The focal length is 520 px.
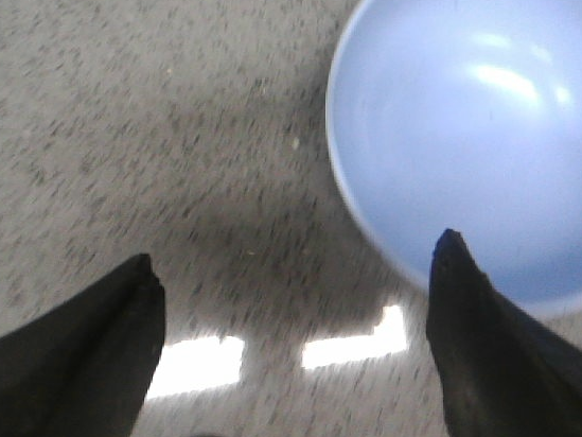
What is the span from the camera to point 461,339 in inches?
4.08

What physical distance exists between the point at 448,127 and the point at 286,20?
3.53 inches

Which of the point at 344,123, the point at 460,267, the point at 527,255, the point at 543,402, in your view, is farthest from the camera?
the point at 527,255

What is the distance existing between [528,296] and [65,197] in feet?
0.630

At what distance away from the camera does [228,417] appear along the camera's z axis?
8.99 inches

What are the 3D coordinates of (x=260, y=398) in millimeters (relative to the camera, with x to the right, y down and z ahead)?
(-13, 76, 229)

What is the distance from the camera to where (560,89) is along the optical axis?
21.8cm

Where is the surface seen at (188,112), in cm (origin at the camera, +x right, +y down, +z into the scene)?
(-4.6, -4.8, 23.5)

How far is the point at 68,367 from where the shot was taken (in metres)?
0.073

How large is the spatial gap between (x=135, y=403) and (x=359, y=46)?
0.139 m

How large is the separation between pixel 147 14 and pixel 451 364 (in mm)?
203

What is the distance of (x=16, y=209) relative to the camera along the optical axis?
0.757 feet

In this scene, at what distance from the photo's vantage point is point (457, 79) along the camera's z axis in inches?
8.92

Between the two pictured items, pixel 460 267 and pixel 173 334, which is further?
pixel 173 334

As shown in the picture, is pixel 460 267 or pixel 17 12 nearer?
pixel 460 267

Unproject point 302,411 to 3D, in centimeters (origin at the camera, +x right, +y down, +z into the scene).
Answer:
(0.5, 8.1, 22.9)

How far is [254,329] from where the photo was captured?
0.231 m

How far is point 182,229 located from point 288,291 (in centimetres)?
5.4

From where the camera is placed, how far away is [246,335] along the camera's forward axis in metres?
0.230

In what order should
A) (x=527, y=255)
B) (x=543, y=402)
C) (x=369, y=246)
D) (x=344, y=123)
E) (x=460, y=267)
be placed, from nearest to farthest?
(x=543, y=402) → (x=460, y=267) → (x=344, y=123) → (x=527, y=255) → (x=369, y=246)

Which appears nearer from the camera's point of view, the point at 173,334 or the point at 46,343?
the point at 46,343

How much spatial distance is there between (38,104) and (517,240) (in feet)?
0.709

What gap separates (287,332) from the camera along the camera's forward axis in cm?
23.1
